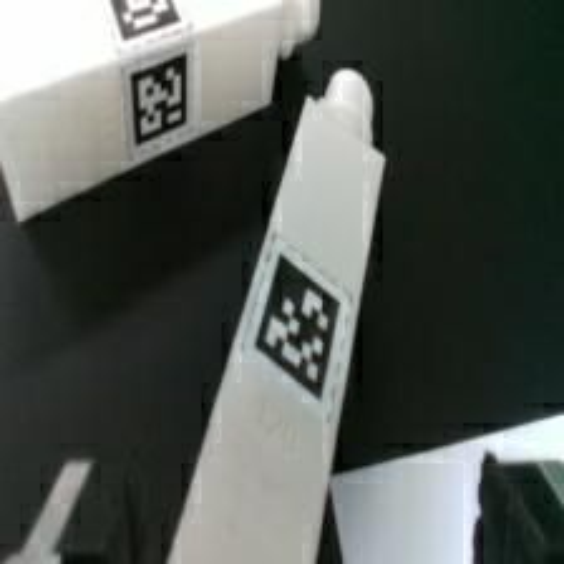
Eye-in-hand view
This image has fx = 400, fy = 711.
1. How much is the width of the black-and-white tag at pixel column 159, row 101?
about 2.4 centimetres
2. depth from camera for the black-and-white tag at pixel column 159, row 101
about 14.6 centimetres
